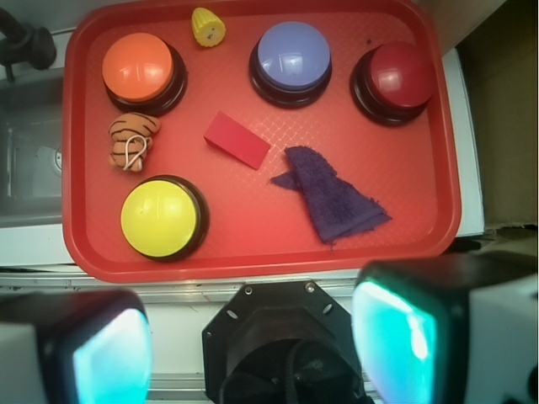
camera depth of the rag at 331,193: 0.289 metres.
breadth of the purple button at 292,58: 0.076 metres.
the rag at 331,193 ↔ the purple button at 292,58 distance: 0.141 metres.
